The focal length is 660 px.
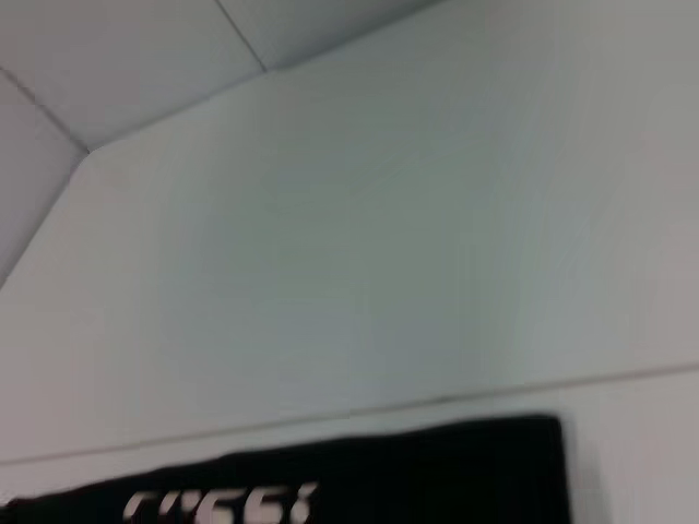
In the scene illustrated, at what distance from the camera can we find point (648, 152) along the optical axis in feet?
1.514

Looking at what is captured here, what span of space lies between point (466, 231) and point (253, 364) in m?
0.200

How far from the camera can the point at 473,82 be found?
0.638 m

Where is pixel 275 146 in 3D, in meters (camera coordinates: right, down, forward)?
(-0.094, -0.136, 0.768)

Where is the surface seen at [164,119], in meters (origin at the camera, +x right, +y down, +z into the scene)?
(-0.297, -0.223, 1.029)

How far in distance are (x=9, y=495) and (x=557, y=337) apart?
50.3 centimetres

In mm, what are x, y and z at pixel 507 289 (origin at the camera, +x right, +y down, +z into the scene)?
(102, 18, 446)

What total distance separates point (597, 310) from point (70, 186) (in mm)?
904

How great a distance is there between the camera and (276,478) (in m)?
0.437

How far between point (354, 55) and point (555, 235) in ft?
1.504

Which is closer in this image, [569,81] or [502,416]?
[502,416]

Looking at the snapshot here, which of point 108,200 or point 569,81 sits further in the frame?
point 108,200

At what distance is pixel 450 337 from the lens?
17.49 inches

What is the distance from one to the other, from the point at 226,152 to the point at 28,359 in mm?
332

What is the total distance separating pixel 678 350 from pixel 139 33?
31.90 inches

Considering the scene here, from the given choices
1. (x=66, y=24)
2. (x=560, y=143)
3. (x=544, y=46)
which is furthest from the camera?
(x=66, y=24)

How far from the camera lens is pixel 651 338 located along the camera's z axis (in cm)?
36.9

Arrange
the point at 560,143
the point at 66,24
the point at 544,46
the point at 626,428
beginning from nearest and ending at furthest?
the point at 626,428 < the point at 560,143 < the point at 544,46 < the point at 66,24

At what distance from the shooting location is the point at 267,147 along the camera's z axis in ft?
2.553

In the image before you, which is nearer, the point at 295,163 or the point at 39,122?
the point at 295,163

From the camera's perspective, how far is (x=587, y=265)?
0.425 m

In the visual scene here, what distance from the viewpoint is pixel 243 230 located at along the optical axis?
68.3 centimetres

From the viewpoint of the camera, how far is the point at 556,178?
492mm
